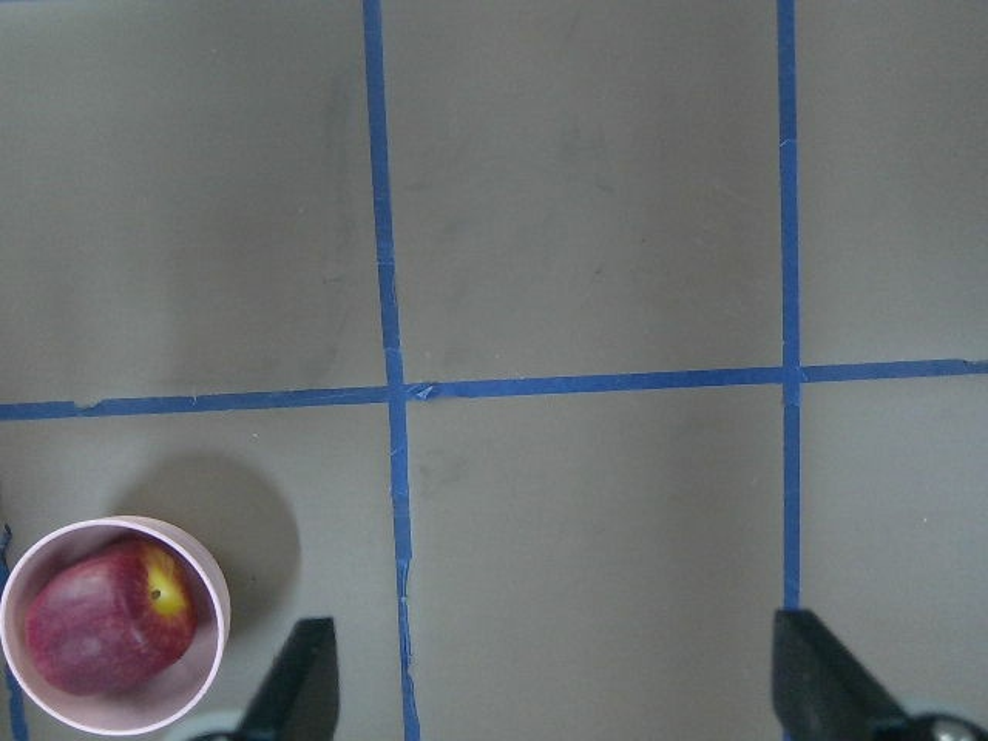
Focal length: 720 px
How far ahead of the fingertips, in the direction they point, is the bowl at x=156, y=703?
0.216 m.
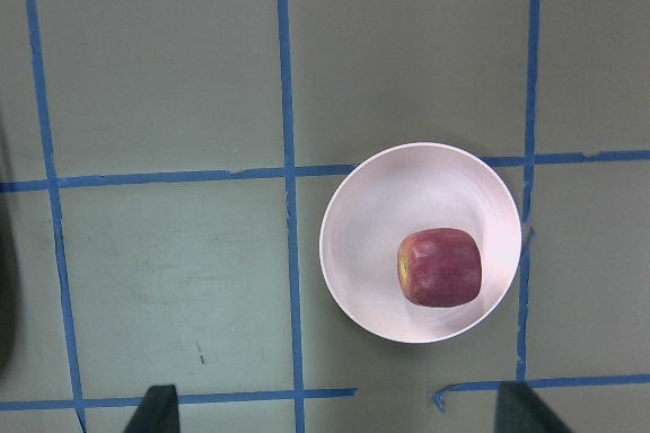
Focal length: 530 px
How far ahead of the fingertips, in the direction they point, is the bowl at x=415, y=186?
0.384 m.
